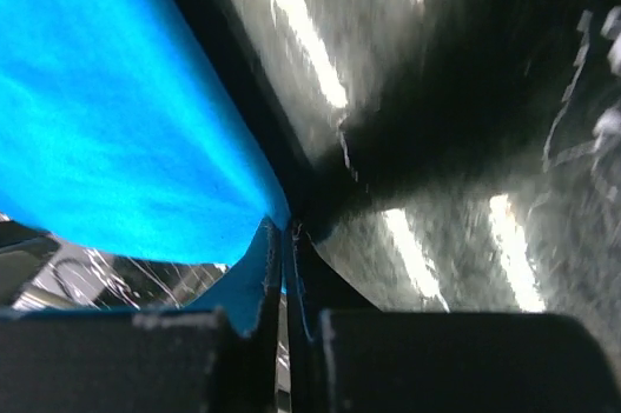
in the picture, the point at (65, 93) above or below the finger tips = above
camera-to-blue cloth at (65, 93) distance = 14.5 cm
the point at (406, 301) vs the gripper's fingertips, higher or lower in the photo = lower
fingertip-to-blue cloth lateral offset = 6.9 cm to the left
